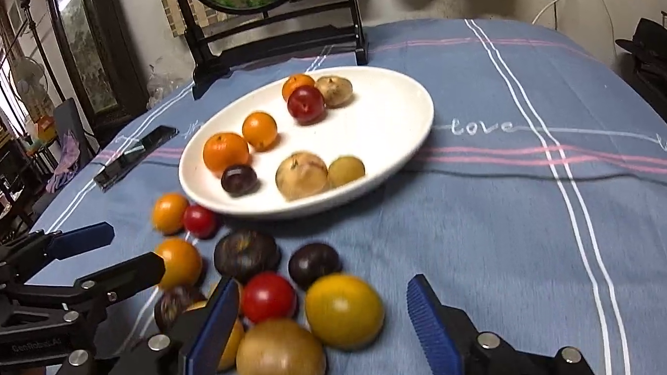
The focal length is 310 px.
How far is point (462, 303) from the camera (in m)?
0.15
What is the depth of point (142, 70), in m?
1.40
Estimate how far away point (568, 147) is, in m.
0.20
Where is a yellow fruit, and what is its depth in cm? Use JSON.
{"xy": [344, 312], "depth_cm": 13.4}
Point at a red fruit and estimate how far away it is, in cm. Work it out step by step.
Position in the image: (305, 103)
Endpoints: (288, 110), (323, 98)
Size in the image = sqrt((323 - 288)**2 + (110 - 98)**2) = 37 px
Actual size ~ 4.0 cm
Depth = focal length * actual size / size in the image = 310 * 4.0 / 37 = 33.5 cm
